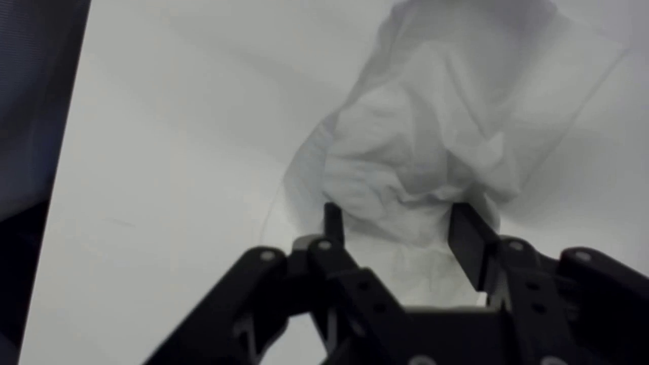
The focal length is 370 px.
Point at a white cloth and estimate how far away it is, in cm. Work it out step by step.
Location: (485, 70)
Opposite edges: (352, 90), (520, 189)
Size in pixels = sqrt((520 - 352)^2 + (189 - 90)^2) = 195 px
Real size ≈ 8.4 cm
Depth = focal length * real size / size in pixels = 370 * 8.4 / 195 = 15.9 cm
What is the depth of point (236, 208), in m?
0.211
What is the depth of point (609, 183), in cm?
15.7
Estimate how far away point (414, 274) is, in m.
0.168
